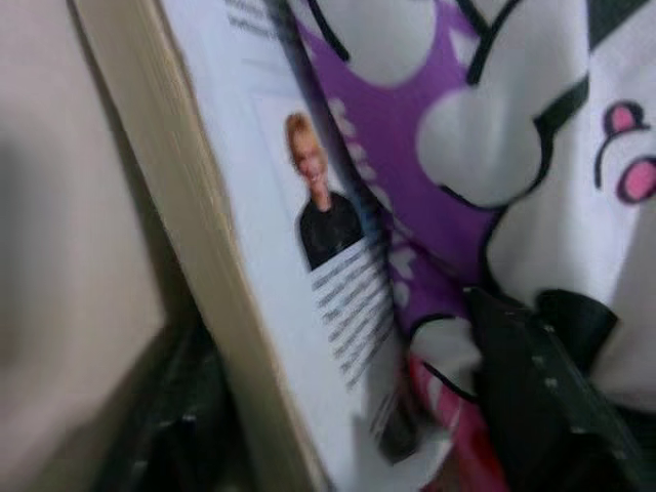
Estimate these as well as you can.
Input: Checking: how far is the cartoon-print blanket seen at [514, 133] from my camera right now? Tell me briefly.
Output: Depth: 8.3 cm.
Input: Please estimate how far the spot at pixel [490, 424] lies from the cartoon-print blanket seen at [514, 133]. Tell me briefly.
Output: Looks like 6.3 cm.
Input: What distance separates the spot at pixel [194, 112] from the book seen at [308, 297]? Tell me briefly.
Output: Best guess: 4.0 cm.
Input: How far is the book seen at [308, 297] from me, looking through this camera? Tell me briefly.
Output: 8.4 cm, roughly.
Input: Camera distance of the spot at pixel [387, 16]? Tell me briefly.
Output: Approximately 8.3 cm.
